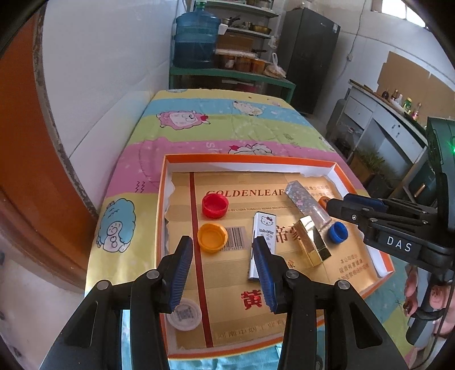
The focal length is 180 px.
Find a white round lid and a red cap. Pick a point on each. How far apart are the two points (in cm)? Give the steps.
White round lid: at (185, 318), depth ≈ 12.5 cm
Red cap: at (215, 203), depth ≈ 20.8 cm
Difference in the image plane ≈ 10.1 cm
Depth difference = 20.8 - 12.5 = 8.3 cm
Distance = sqrt(difference in the image plane^2 + depth difference^2) = sqrt(10.1^2 + 8.3^2) = 13.1 cm
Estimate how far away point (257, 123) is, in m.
0.398
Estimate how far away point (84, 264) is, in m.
0.161
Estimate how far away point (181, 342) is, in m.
0.112
